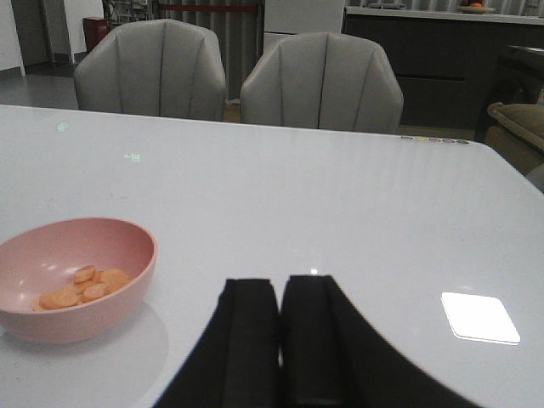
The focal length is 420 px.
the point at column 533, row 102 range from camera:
1.510 meters.
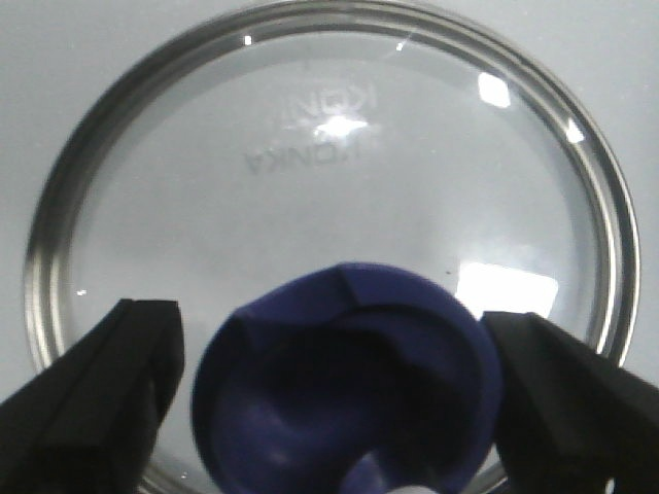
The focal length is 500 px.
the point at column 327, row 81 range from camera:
0.145 meters.
